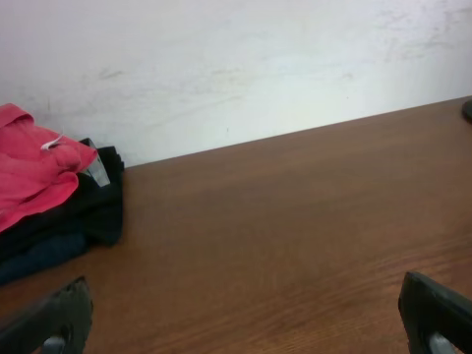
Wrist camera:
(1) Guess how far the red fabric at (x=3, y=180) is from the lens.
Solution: 36.9 centimeters.
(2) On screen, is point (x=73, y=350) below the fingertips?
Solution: Yes.
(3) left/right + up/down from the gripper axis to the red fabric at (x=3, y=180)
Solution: Left 28.5 centimeters, down 9.3 centimeters.
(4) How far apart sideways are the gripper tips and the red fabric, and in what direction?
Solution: Left 28.5 centimeters.
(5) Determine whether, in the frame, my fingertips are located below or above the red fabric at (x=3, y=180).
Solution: Below.
